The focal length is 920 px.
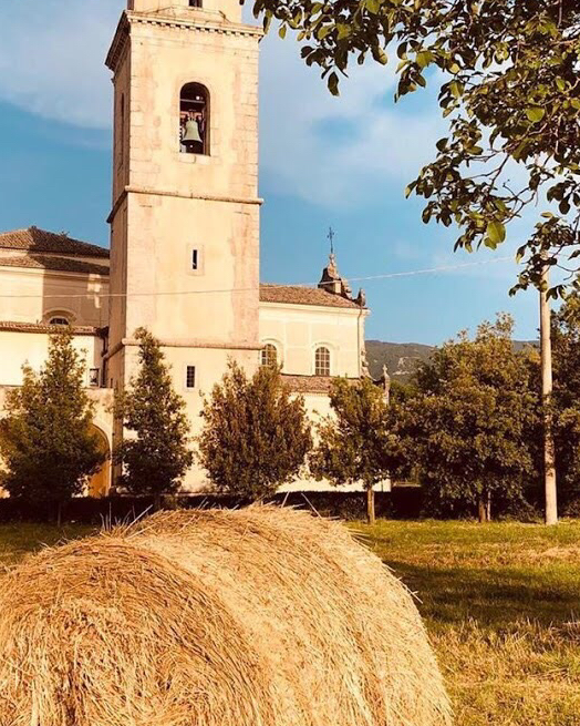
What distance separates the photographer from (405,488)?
3722 centimetres

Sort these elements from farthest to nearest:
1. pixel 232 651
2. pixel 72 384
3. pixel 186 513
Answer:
1. pixel 72 384
2. pixel 186 513
3. pixel 232 651

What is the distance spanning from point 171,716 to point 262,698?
45cm

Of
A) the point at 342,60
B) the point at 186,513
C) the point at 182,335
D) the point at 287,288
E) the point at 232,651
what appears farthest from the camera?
the point at 287,288

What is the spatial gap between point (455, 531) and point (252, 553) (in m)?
22.0

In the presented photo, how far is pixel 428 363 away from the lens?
54955 millimetres

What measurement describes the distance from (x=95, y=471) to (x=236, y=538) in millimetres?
27244

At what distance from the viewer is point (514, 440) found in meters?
30.8

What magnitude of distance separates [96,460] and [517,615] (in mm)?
21373

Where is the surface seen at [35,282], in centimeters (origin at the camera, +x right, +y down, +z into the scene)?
(-1221, -390, 4487)

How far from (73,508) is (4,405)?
5.37m

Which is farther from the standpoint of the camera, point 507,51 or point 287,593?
point 507,51

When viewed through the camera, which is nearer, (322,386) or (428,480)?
(428,480)

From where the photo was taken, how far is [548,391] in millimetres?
29622

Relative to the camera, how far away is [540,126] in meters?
6.78

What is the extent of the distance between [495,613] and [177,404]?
852 inches

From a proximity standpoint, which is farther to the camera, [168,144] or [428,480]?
[168,144]

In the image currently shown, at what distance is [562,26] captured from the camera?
23.7 feet

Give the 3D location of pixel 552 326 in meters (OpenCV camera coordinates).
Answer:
(9.42, -1.31, 32.83)

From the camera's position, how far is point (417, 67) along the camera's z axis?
235 inches

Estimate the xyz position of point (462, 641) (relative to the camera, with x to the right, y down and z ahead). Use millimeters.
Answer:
(1727, 2784, 9251)

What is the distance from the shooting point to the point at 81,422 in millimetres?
29518

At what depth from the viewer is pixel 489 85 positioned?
6577mm
